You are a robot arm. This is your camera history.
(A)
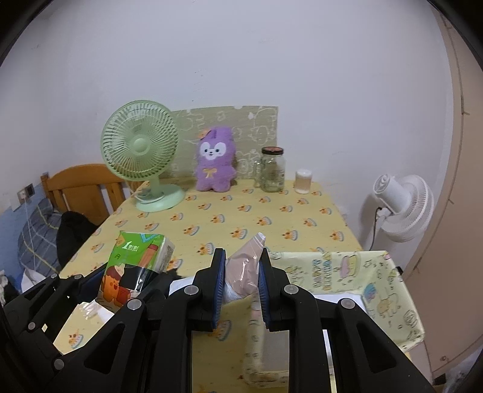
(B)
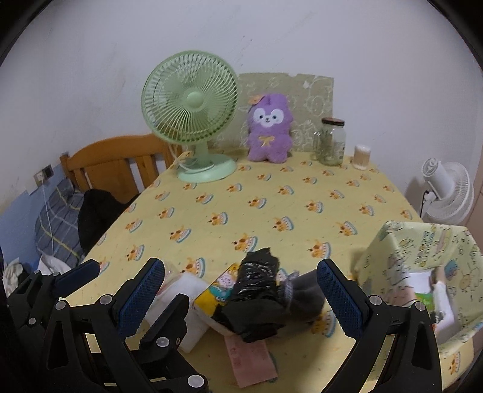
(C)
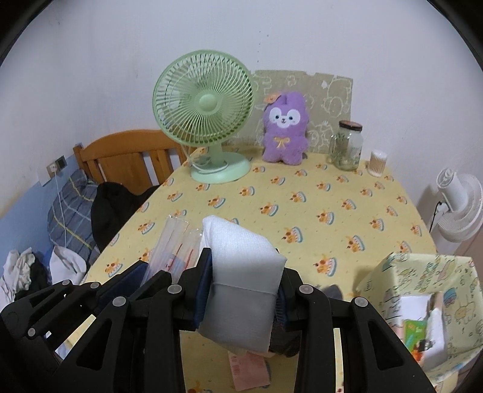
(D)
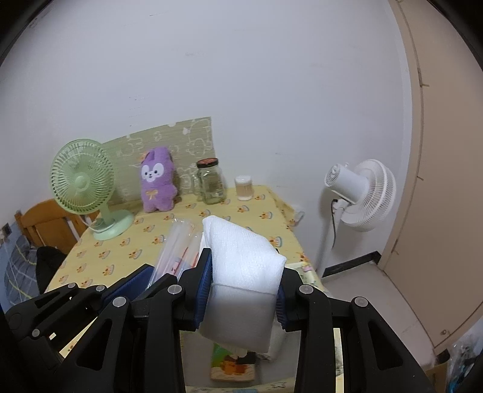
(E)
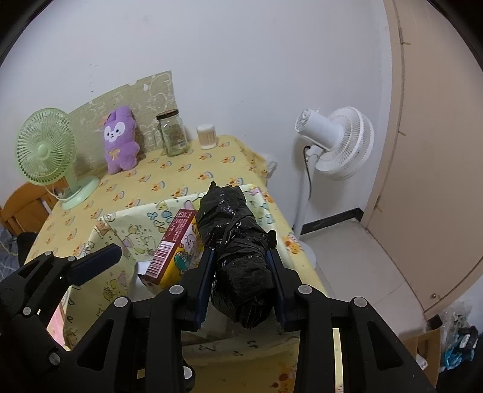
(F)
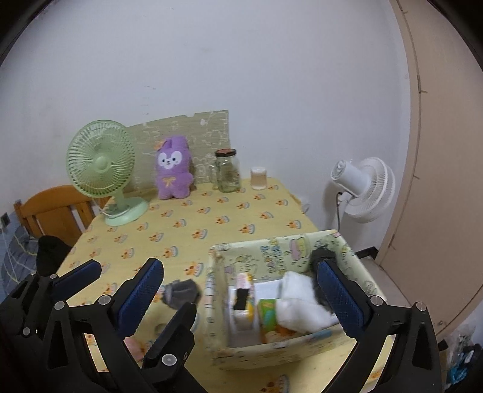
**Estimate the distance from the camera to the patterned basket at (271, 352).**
12.5 centimeters.

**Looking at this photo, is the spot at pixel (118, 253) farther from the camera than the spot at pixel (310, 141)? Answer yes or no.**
No.

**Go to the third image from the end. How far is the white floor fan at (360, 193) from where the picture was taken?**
56.7 centimeters.

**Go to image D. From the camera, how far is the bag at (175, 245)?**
14.1 centimeters.

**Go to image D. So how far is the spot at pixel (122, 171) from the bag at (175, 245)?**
66.5 centimeters.

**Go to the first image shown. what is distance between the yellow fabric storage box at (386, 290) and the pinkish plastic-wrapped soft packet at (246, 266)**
22.5 centimeters.

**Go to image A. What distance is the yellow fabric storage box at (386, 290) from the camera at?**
17.6 centimeters.

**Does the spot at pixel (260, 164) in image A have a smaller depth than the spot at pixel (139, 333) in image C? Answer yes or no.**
No.

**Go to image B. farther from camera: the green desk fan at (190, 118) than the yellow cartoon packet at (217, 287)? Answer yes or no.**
Yes.

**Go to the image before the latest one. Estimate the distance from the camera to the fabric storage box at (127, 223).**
19.0 centimeters.

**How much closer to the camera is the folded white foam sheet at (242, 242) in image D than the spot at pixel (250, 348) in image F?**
2.3 centimeters.

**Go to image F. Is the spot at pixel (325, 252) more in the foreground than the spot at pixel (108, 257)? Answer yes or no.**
Yes.

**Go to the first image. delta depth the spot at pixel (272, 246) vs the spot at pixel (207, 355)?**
19.5 centimeters.

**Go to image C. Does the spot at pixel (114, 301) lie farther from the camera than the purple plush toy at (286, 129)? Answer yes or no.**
No.

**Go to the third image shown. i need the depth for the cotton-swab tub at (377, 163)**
43.0 centimeters.

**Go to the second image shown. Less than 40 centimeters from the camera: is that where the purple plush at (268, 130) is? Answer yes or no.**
No.

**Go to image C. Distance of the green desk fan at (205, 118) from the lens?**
33.3 centimeters.

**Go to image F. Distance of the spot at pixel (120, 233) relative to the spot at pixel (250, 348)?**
48.6 centimeters.

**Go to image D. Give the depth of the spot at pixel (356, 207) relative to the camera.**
59.0 centimeters.

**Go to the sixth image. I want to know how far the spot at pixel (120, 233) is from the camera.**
45.7 centimeters.

